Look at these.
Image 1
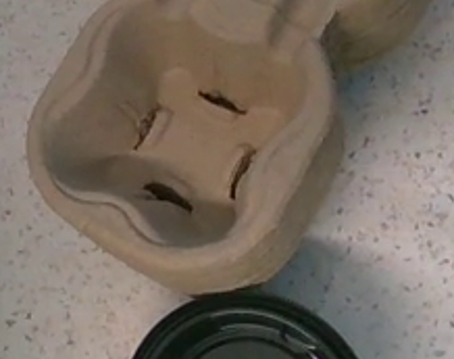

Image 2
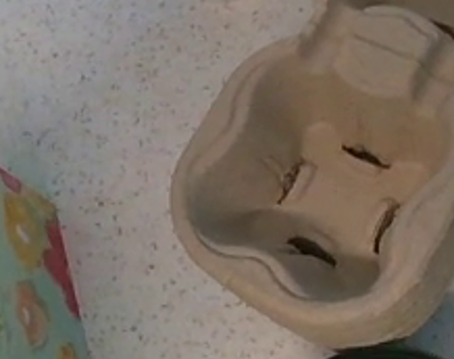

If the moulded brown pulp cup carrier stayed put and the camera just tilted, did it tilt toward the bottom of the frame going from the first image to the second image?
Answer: no
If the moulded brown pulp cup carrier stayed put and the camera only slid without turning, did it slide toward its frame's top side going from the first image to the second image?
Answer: yes
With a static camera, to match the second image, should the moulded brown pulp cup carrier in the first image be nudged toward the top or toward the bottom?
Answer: toward the bottom
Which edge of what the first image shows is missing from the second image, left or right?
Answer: right
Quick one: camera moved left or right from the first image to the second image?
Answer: left
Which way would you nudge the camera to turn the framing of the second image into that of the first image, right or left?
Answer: right
